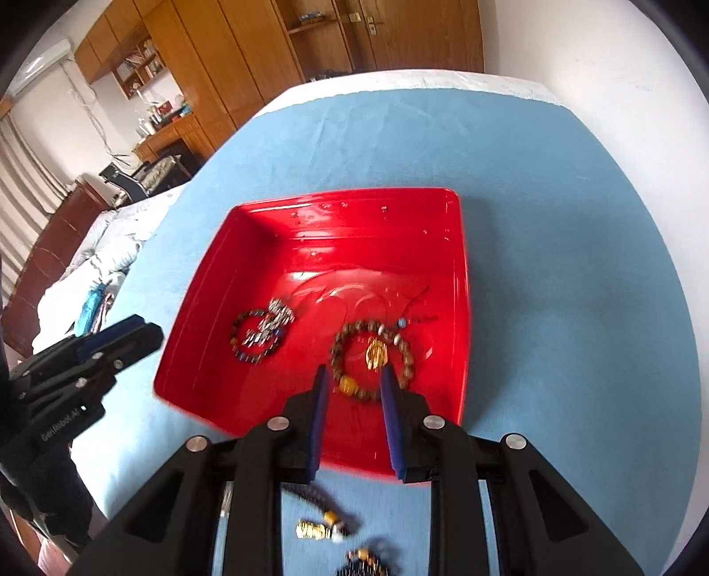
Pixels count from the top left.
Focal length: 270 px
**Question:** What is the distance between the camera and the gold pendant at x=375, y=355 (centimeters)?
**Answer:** 22.6

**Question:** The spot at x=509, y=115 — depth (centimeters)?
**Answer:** 41.0

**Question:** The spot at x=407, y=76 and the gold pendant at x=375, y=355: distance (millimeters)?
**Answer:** 877

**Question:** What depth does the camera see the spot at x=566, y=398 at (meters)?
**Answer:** 0.168

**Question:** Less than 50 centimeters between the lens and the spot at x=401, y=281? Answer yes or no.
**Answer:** yes

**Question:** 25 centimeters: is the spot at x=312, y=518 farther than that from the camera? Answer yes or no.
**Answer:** no

